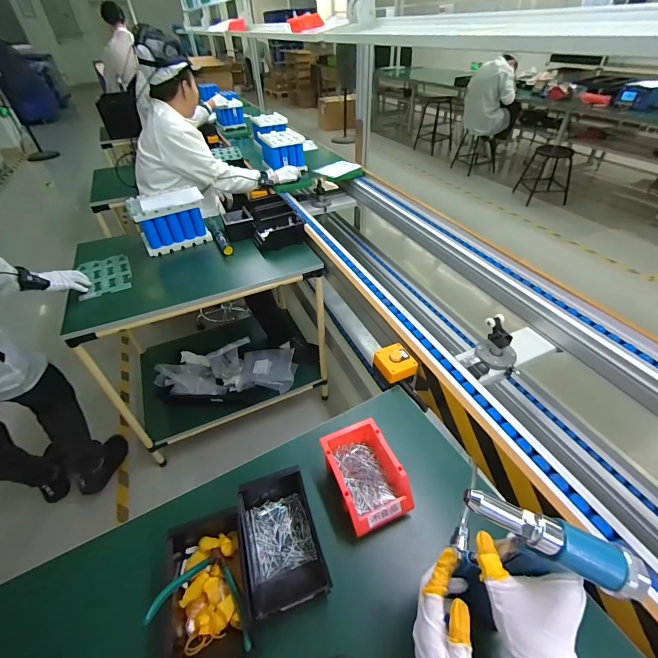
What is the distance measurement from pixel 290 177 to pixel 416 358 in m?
1.26

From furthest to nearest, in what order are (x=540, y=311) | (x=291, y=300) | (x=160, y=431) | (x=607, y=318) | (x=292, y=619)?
(x=291, y=300), (x=160, y=431), (x=540, y=311), (x=607, y=318), (x=292, y=619)

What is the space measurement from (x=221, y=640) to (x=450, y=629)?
309mm

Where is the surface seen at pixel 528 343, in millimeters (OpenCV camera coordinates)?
(617, 43, 1045)

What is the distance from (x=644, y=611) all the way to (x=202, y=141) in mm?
1838

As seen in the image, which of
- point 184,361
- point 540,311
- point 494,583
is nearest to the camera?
point 494,583

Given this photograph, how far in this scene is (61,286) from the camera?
109.6cm

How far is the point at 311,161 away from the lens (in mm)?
2335

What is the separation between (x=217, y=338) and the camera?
1.98 m

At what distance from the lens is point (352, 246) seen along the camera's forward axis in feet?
6.57

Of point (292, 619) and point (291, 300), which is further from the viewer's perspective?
point (291, 300)

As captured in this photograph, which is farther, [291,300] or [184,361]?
[291,300]

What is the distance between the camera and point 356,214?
2.19 m

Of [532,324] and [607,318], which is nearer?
[607,318]

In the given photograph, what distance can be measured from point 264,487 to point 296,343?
43.53 inches

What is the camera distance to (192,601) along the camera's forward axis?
0.49 m

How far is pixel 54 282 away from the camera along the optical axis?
3.426 ft

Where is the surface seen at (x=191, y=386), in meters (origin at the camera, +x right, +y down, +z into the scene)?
(-0.630, 0.263, 1.545)

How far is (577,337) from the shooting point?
968 mm

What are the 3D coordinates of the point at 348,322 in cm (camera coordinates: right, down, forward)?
(8.9, -3.0, 156.5)

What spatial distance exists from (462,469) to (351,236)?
63.83 inches

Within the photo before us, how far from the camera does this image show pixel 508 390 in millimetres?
1235

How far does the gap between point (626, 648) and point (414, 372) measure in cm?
51.5
